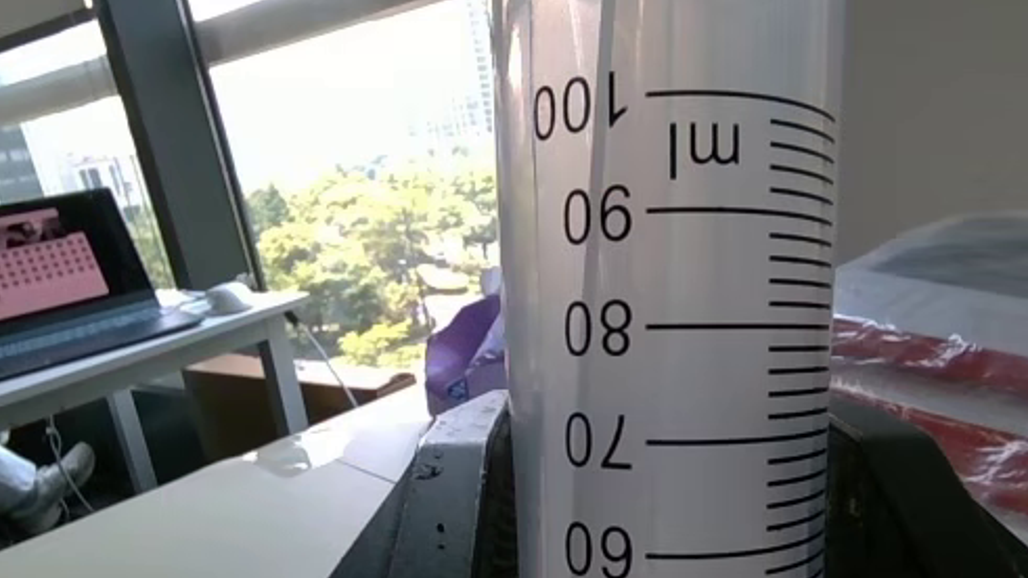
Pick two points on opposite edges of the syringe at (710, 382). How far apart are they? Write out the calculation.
True size ≈ 2.9 cm
Endpoints: (511, 386), (827, 380)
Size in the image = √((827 - 511)² + (386 - 380)²) = 316 px
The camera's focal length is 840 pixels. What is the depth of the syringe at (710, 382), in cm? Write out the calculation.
Distance from the camera = focal length · true size / size in the image = 840 · 2.9 / 316 = 7.7 cm
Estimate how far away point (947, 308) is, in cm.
38.7
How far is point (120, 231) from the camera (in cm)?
120.3
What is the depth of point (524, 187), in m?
0.07
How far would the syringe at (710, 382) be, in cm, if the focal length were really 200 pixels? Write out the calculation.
Distance from the camera = focal length · true size / size in the image = 200 · 2.9 / 316 = 1.8 cm
